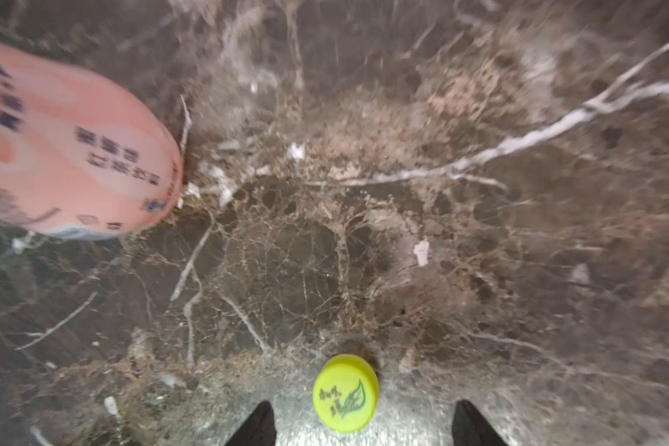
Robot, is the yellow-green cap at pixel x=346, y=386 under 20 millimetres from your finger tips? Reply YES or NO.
NO.
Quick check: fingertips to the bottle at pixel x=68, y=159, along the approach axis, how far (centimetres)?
Around 3.9 centimetres.
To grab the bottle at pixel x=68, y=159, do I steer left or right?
Left.
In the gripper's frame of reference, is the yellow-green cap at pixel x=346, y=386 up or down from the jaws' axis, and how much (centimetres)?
Down: 2.1 centimetres.
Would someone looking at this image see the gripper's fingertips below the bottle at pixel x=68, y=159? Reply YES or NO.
YES.
